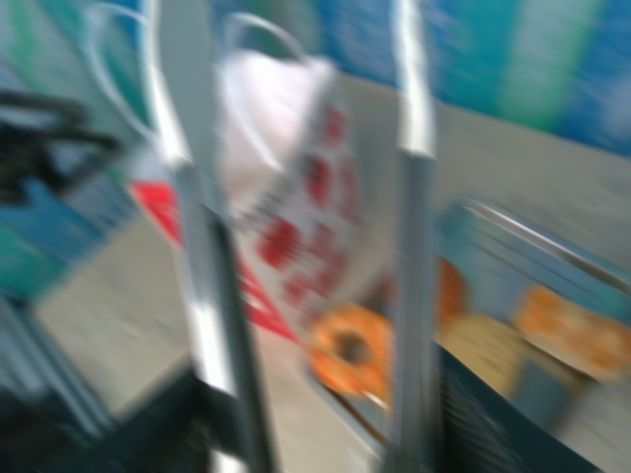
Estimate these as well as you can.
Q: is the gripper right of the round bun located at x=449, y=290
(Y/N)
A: N
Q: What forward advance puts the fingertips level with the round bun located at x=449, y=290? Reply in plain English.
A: The remaining forward travel before the fingers are even with the round bun located at x=449, y=290 is 29.9 centimetres.
